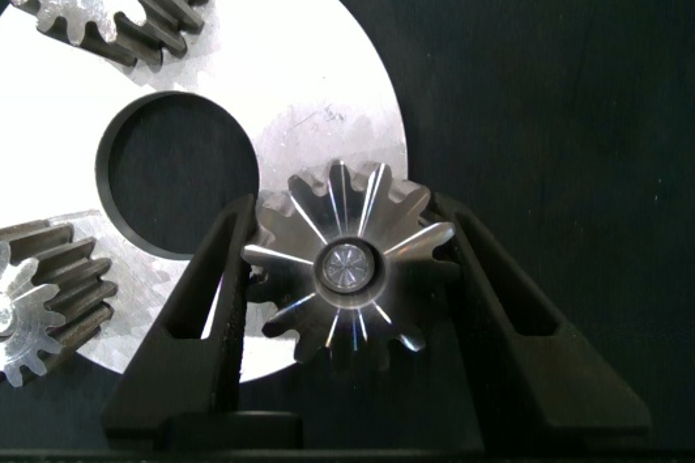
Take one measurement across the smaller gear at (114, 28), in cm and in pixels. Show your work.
Actual span ≈ 3.9 cm
Edges: (38, 28), (200, 28)
Span in the image = 200 - 38 = 162 px
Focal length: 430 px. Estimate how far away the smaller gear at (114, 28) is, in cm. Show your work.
Distance = focal length × actual span / span in the image = 430 × 3.9 / 162 = 10.4 cm
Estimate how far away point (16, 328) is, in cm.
11.2
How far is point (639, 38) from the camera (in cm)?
11.9
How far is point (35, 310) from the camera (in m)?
0.111
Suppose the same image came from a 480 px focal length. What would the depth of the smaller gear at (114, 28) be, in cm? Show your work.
Distance = focal length × actual span / span in the image = 480 × 3.9 / 162 = 11.6 cm
